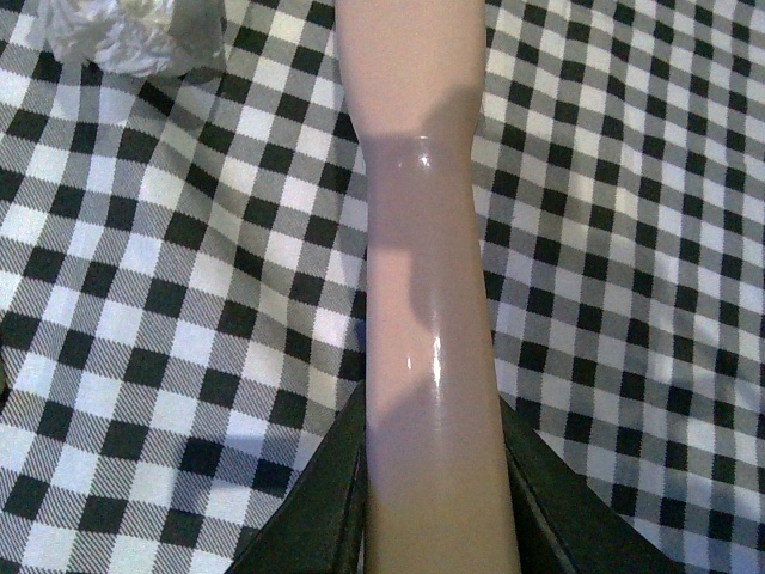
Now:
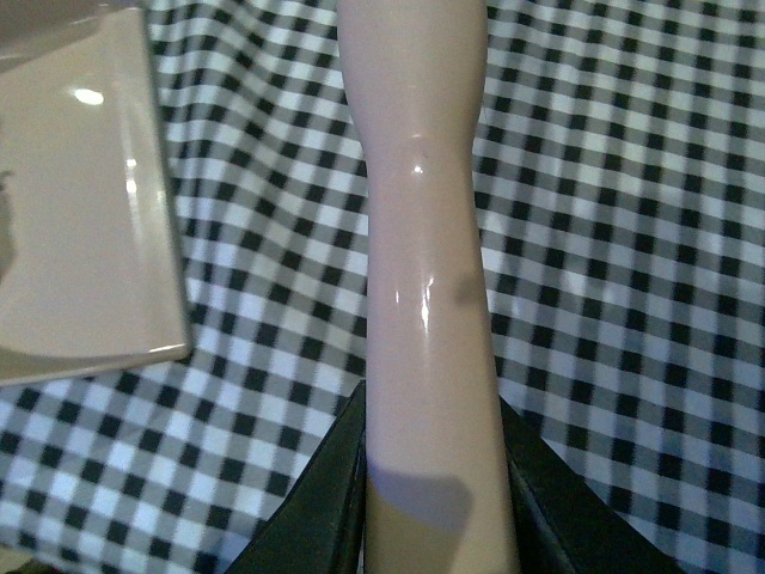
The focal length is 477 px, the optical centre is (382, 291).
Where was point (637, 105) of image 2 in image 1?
[638, 60]
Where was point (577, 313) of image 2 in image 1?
[574, 324]
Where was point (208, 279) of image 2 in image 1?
[38, 268]
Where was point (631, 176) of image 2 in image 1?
[633, 149]
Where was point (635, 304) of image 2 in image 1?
[637, 312]
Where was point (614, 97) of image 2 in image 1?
[614, 46]
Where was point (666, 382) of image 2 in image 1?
[669, 408]
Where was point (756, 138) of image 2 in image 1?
[755, 115]
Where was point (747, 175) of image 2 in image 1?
[748, 158]
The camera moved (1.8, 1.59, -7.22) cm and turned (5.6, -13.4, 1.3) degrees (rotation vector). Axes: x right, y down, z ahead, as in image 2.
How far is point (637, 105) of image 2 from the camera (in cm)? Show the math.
Same point in image 1: (638, 60)
Lens distortion: small
Without the rotation = (638, 60) rotated by (-5.6, 13.4, -1.3) degrees = (782, 74)
Parallax in x = 782 - 637 = 145 px
Pixels from centre = 782 - 382 = 400 px
Depth = (focal length * move right - pixels from centre * move ahead) / parallax = (477 * 1.8 - 400 * (-7.22)) / 145 = (858.6 - (-2888)) / 145 = 3746.6 / 145 = 25.8 cm
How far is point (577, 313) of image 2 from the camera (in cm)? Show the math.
Same point in image 1: (574, 324)
Lens distortion: small
Without the rotation = (574, 324) rotated by (-5.6, 13.4, -1.3) degrees = (725, 373)
Parallax in x = 725 - 577 = 148 px
Pixels from centre = 725 - 382 = 343 px
Depth = (focal length * move right - pixels from centre * move ahead) / parallax = (477 * 1.8 - 343 * (-7.22)) / 148 = (858.6 - (-2476.46)) / 148 = 3335.06 / 148 = 22.5 cm
